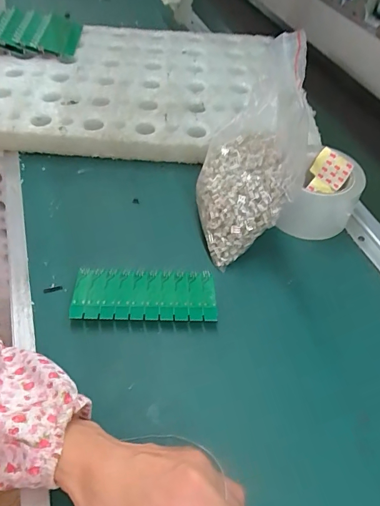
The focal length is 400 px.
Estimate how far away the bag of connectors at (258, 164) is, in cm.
41.7
